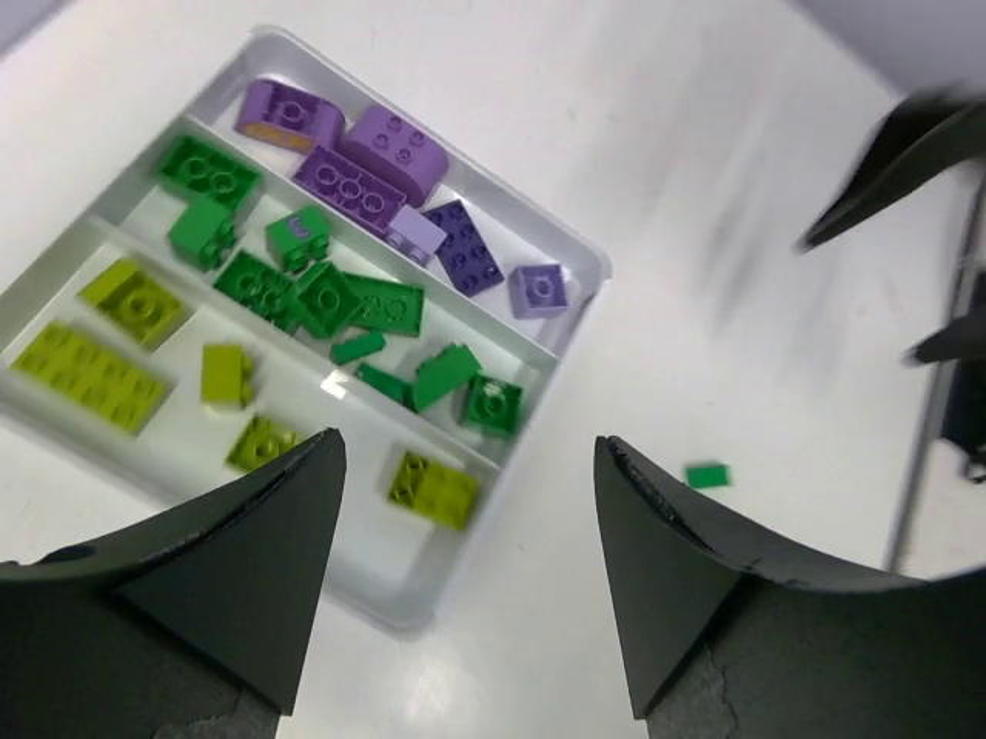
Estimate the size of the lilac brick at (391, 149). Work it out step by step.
Physical size ≈ 6.0 cm
Edges: (356, 123), (437, 184)
Size in the image = √((437 − 356)² + (184 − 123)²) = 101 px
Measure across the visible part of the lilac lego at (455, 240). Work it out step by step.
Physical size ≈ 6.1 cm
Edges: (437, 208), (483, 288)
Size in the image = √((483 − 437)² + (288 − 208)²) = 92 px
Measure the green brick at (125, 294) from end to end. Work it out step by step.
Physical size ≈ 4.6 cm
Edges: (101, 274), (170, 333)
Size in the image = √((170 − 101)² + (333 − 274)²) = 91 px
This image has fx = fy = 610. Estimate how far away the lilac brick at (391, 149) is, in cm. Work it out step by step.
Depth = focal length × physical size / size in the image = 610 × 6.0 / 101 = 36.2 cm
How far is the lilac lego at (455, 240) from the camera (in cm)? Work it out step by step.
Depth = focal length × physical size / size in the image = 610 × 6.1 / 92 = 40.4 cm
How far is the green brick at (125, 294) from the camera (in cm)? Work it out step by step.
Depth = focal length × physical size / size in the image = 610 × 4.6 / 91 = 30.8 cm
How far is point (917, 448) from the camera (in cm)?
51.4
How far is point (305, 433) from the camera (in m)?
0.351
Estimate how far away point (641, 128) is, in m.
0.494
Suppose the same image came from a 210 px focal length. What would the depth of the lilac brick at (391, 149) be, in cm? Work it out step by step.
Depth = focal length × physical size / size in the image = 210 × 6.0 / 101 = 12.5 cm
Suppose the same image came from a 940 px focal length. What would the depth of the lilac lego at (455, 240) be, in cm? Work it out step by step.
Depth = focal length × physical size / size in the image = 940 × 6.1 / 92 = 62.3 cm
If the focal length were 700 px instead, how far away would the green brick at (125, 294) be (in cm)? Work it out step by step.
Depth = focal length × physical size / size in the image = 700 × 4.6 / 91 = 35.4 cm
